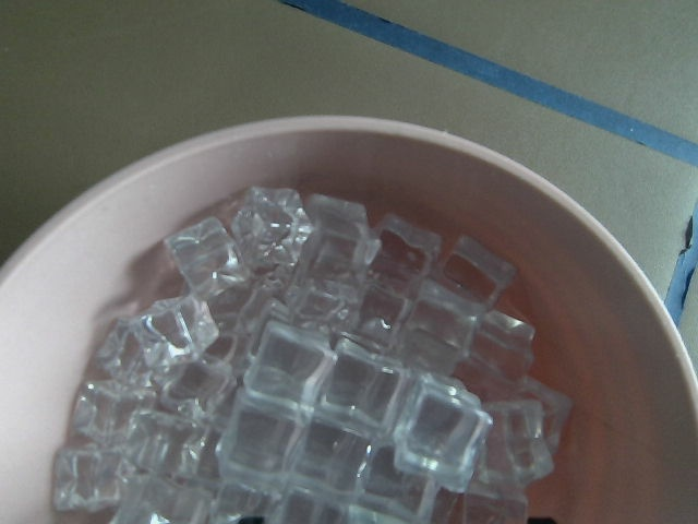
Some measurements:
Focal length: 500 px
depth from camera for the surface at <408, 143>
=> 13 centimetres.
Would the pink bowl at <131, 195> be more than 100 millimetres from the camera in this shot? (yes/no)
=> Yes.
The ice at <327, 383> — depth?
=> 16 centimetres.
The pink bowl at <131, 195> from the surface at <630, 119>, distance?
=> 22 centimetres.
